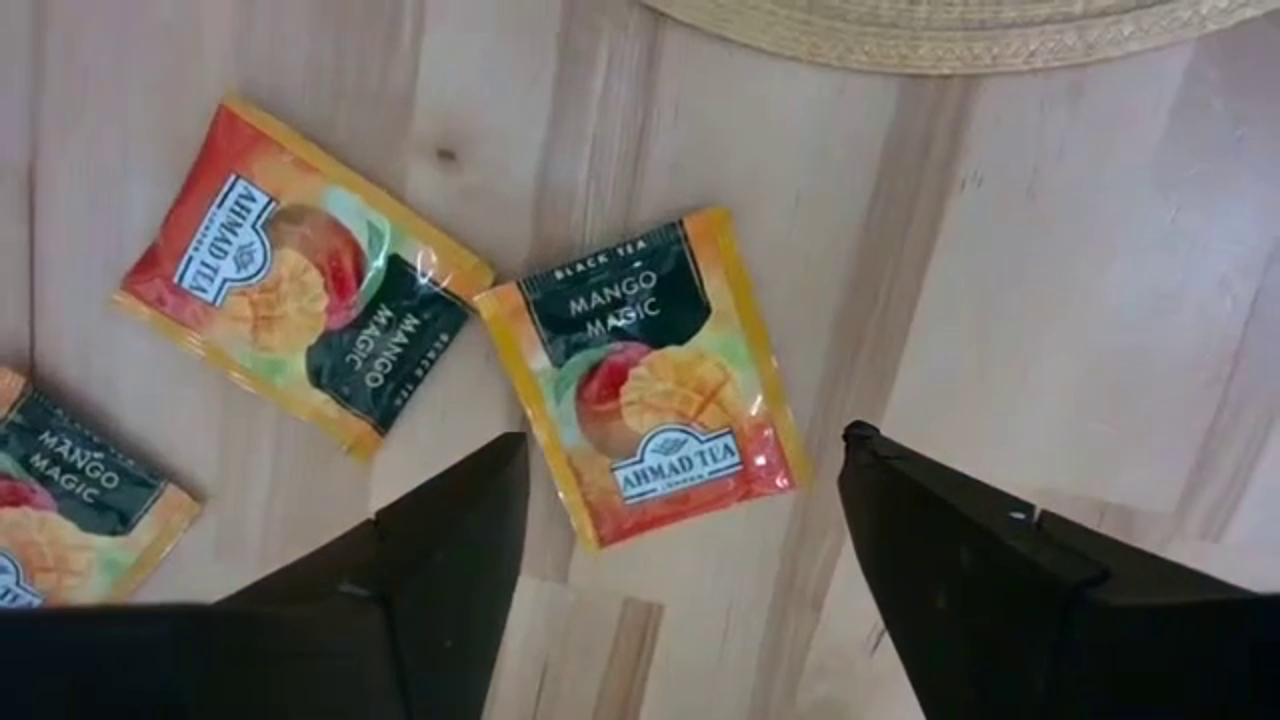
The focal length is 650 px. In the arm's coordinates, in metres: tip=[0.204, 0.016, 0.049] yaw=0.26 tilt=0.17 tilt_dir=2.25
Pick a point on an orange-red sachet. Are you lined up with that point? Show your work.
Orange-red sachet: pixel (641, 377)
Going straight down, the gripper lands at: (693, 380)
Gap right in the image ≈ -0.013 m
Gap up in the image ≈ 0.000 m
Image right, in the arm's axes = (cos(yaw), sin(yaw)) = (cos(0.26), sin(0.26)) = (0.966, 0.257)
Image up, in the arm's axes = (-sin(yaw), cos(yaw)) = (-0.257, 0.966)
Move = gap right · image right + gap up · image up = -0.013 · (0.966, 0.257) + 0.000 · (-0.257, 0.966) = (-0.013, -0.003) m
Target = tip + move = (0.204, 0.016) + (-0.013, -0.003) = (0.191, 0.013) m
Length of the move = √((-0.013)² + (-0.003)²) = 0.013 m
Lined up (within 0.02 m)? 0.013 < 0.02, so yes
